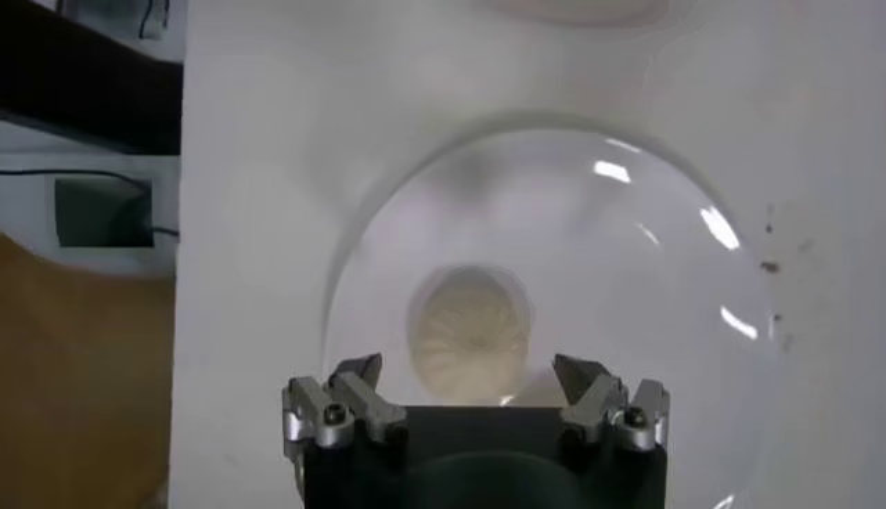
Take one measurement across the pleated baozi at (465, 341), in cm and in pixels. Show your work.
Physical span ≈ 8.4 cm
Edge pixels: (410, 344), (527, 339)
Span in the image = √((527 − 410)² + (344 − 339)²) = 117 px
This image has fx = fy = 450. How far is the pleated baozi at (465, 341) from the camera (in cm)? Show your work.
Depth = focal length × physical span / span in the image = 450 × 8.4 / 117 = 32.3 cm
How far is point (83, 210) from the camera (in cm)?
80.8
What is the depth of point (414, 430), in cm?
15.0
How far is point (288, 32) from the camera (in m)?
0.33
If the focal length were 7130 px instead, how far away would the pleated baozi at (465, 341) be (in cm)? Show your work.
Depth = focal length × physical span / span in the image = 7130 × 8.4 / 117 = 511.9 cm
